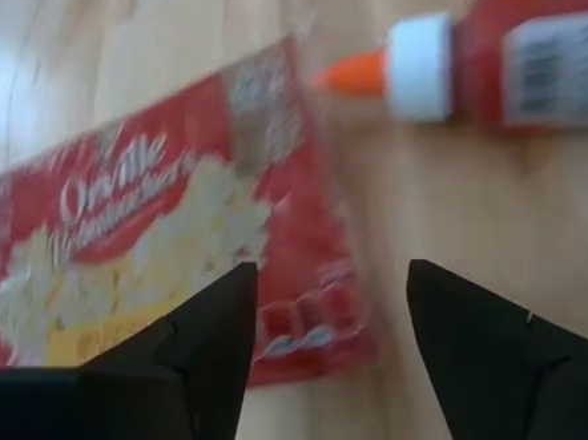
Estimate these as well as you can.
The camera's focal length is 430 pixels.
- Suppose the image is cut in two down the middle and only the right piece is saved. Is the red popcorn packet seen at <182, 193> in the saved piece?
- no
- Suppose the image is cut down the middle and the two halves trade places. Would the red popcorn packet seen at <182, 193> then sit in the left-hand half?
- no
